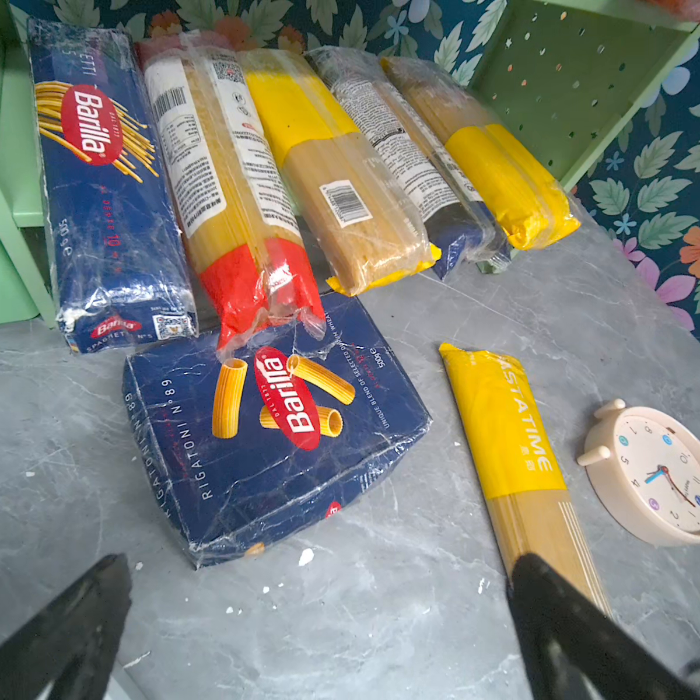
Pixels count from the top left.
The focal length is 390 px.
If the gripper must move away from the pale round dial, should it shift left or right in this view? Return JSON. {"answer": "left"}
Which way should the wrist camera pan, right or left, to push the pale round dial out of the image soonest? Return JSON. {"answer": "left"}
